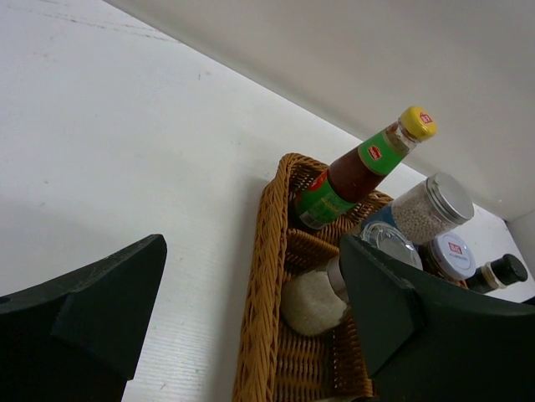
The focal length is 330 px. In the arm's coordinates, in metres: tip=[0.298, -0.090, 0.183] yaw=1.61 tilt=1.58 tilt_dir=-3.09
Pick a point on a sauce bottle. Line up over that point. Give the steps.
Sauce bottle: pixel (357, 172)
Spot straight below the gripper: (149, 345)
Error right in the picture ≈ 0.138 m
Error up in the picture ≈ 0.155 m
Picture right, in the arm's axes = (cos(yaw), sin(yaw)) = (cos(1.61), sin(1.61)) = (-0.039, 0.999)
Picture up, in the arm's axes = (-sin(yaw), cos(yaw)) = (-0.999, -0.039)
Move = error right × picture right + error up × picture up = 0.138 × (-0.039, 0.999) + 0.155 × (-0.999, -0.039) = (-0.160, 0.132) m
Target = tip + move = (0.298, -0.090) + (-0.160, 0.132) = (0.138, 0.042) m
Length of the move = √((-0.160)² + 0.132²) = 0.207 m
Lined up before the move (within 0.02 m)? 0.207 ≥ 0.02, so no
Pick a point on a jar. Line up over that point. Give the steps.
Jar: pixel (437, 205)
Spot straight below the gripper: (149, 345)
Error right in the picture ≈ 0.215 m
Error up in the picture ≈ 0.125 m
Picture right, in the arm's axes = (cos(yaw), sin(yaw)) = (cos(1.61), sin(1.61)) = (-0.039, 0.999)
Picture up, in the arm's axes = (-sin(yaw), cos(yaw)) = (-0.999, -0.039)
Move = error right × picture right + error up × picture up = 0.215 × (-0.039, 0.999) + 0.125 × (-0.999, -0.039) = (-0.133, 0.210) m
Target = tip + move = (0.298, -0.090) + (-0.133, 0.210) = (0.165, 0.120) m
Length of the move = √((-0.133)² + 0.210²) = 0.249 m
Lined up before the move (within 0.02 m)? 0.249 ≥ 0.02, so no
